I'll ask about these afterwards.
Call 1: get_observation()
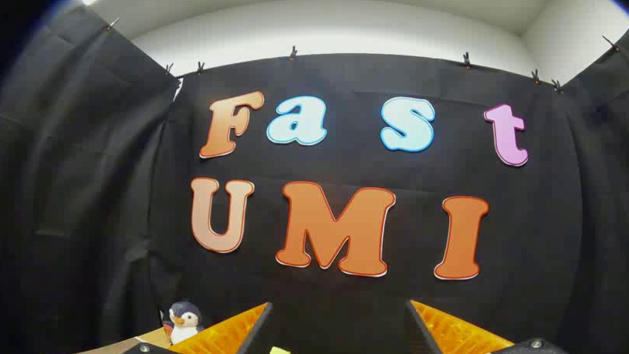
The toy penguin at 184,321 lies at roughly 0.590 metres from the camera.
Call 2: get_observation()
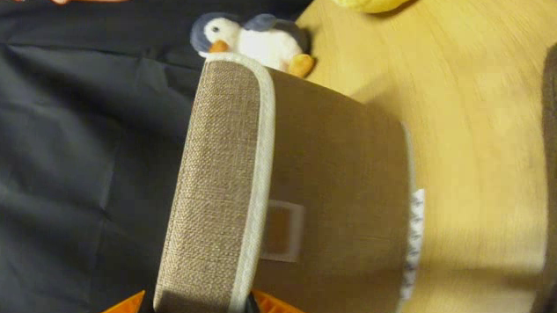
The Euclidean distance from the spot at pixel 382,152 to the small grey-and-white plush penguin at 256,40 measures 0.374 metres.
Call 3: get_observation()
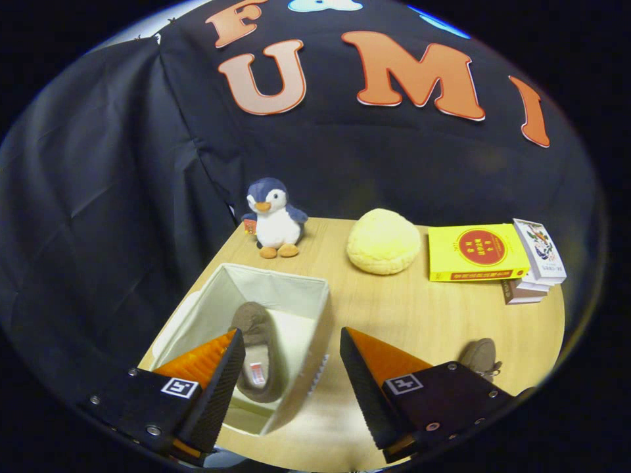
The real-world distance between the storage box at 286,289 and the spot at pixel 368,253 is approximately 0.205 metres.
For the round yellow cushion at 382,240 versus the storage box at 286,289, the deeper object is the round yellow cushion.
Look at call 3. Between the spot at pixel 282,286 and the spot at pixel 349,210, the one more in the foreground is the spot at pixel 282,286.
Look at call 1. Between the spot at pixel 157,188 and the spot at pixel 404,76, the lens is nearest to the spot at pixel 404,76.
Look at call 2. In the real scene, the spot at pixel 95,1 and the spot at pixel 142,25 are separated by 0.199 metres, point to point.
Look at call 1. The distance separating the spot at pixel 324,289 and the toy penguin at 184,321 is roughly 0.499 metres.
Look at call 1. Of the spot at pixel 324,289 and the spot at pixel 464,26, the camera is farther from the spot at pixel 464,26.
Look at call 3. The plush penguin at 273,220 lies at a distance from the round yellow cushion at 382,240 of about 0.280 metres.
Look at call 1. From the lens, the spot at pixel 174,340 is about 0.551 metres away.
